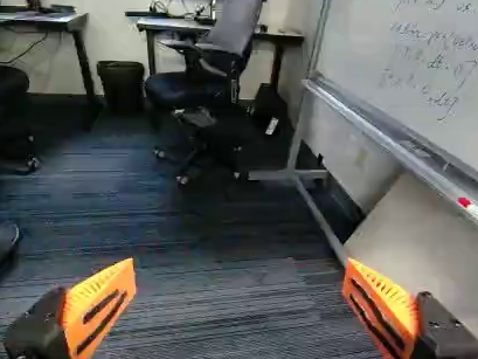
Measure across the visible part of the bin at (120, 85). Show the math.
Actual size ≈ 46.0 cm
Endpoints: (120, 61), (120, 115)
Apparent size = 115 − 61 = 54 px
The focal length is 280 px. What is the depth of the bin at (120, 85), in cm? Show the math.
Depth = focal length × actual size / apparent size = 280 × 46.0 / 54 = 238.5 cm
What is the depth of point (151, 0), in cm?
225.8
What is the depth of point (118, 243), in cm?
136.8
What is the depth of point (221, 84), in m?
1.673
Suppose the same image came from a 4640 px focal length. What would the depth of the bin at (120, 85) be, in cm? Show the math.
Depth = focal length × actual size / apparent size = 4640 × 46.0 / 54 = 3952.6 cm
